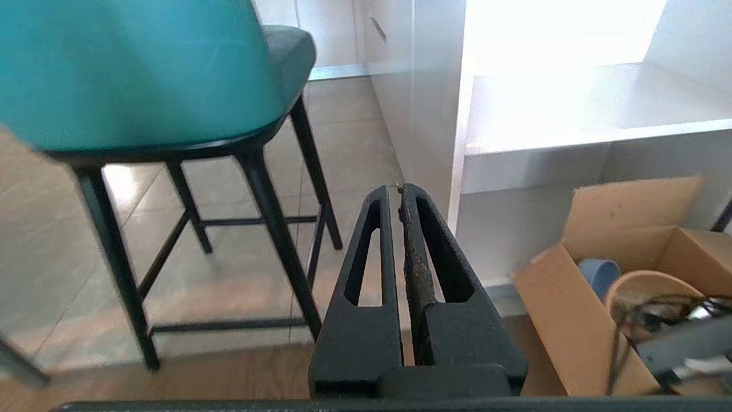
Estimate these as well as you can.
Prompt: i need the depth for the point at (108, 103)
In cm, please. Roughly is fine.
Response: about 44 centimeters

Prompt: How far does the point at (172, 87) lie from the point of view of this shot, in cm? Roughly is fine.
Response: about 42 centimeters

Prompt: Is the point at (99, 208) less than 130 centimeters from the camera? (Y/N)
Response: Y

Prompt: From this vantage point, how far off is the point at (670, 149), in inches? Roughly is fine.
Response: about 33 inches

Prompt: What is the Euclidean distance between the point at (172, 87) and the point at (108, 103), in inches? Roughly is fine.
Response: about 3 inches

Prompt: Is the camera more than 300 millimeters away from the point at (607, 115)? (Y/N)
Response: Y

